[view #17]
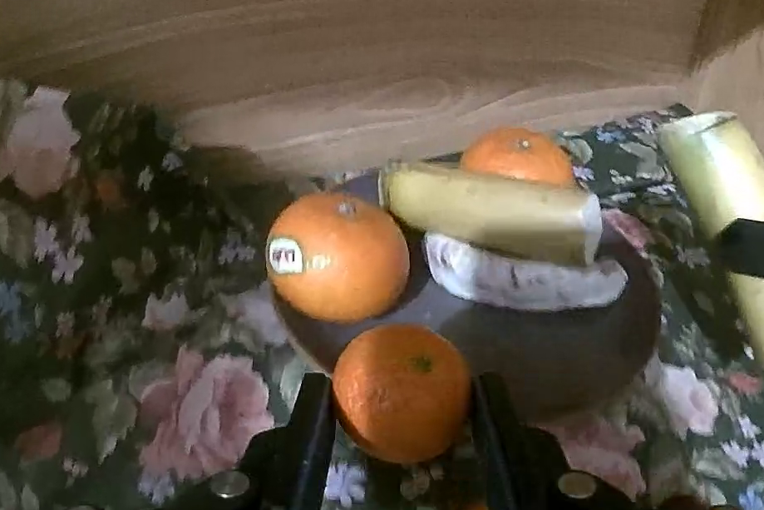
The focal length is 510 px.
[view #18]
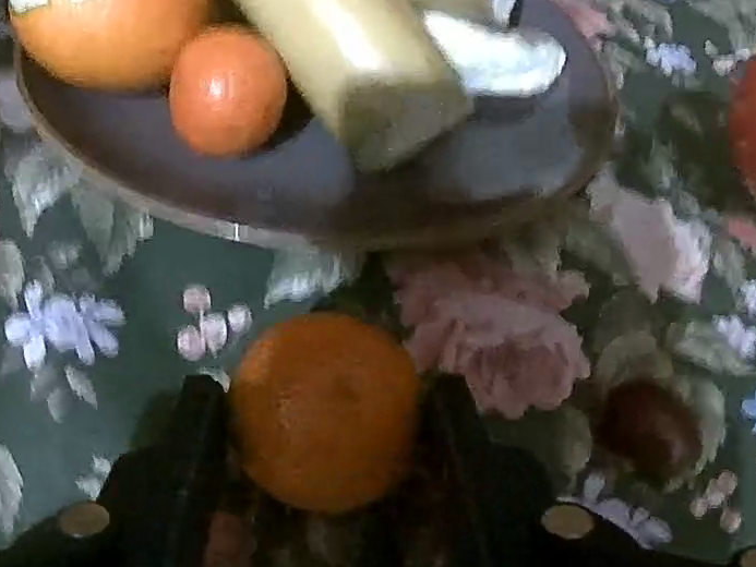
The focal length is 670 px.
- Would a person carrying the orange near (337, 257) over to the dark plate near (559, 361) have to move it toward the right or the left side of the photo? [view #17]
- right
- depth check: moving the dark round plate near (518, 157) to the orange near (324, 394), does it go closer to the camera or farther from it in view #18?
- closer
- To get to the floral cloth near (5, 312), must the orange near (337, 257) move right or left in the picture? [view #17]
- left
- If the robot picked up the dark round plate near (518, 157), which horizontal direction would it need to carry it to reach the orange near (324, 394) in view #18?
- left
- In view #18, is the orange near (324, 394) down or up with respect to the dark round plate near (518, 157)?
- down
